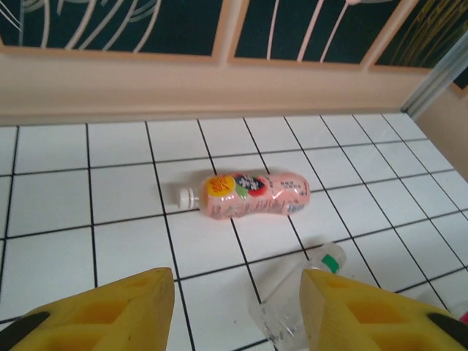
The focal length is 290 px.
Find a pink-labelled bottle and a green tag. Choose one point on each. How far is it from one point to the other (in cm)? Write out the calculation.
Pink-labelled bottle: pixel (248, 195), depth ~ 41.8 cm
Green tag: pixel (330, 263), depth ~ 40.1 cm
Difference across the image ~ 14.7 cm
Depth difference = 41.8 - 40.1 = 1.7 cm
Straight-line distance = sqrt(difference across the image**2 + depth difference**2) = sqrt(14.7**2 + 1.7**2) = 14.8 cm
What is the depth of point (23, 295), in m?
0.329
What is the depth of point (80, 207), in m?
0.408
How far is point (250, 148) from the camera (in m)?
0.563
